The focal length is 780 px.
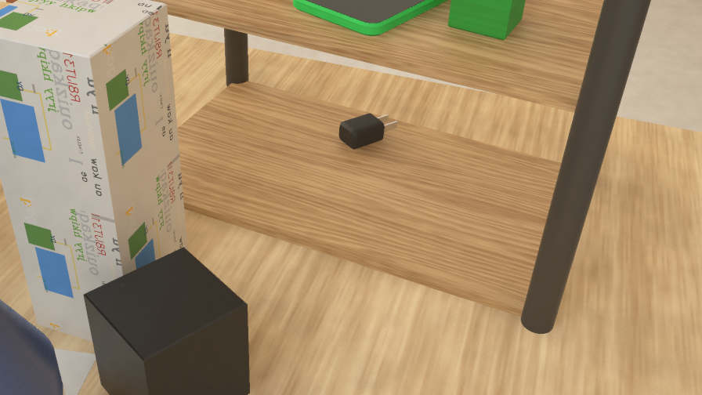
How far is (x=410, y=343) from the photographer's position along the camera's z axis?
0.489 metres

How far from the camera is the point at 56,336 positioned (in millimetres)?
477

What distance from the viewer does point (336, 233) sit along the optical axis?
56.3 centimetres

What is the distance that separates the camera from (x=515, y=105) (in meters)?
0.746

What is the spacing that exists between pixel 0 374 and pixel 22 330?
19 mm

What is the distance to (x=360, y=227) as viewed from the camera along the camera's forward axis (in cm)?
57.1

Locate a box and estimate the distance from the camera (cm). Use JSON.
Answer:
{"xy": [88, 146], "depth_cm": 38.3}

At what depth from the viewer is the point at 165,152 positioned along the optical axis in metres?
0.443

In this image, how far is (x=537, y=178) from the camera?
63.7 centimetres

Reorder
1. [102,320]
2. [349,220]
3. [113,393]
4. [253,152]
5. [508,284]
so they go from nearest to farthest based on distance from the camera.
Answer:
[102,320] < [113,393] < [508,284] < [349,220] < [253,152]

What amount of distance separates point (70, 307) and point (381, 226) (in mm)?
224

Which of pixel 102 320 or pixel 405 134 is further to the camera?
pixel 405 134

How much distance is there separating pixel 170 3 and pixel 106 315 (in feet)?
0.684

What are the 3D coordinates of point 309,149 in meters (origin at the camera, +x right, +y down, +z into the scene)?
(-0.034, -0.040, 0.652)

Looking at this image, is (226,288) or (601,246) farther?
(601,246)

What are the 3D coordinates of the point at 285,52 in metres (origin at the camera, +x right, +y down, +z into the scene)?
(-0.230, -0.511, 2.742)

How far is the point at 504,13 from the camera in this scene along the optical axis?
0.468 metres

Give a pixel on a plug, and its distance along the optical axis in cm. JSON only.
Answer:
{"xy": [364, 130], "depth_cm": 64.8}

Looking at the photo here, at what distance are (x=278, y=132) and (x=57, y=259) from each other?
10.58 inches
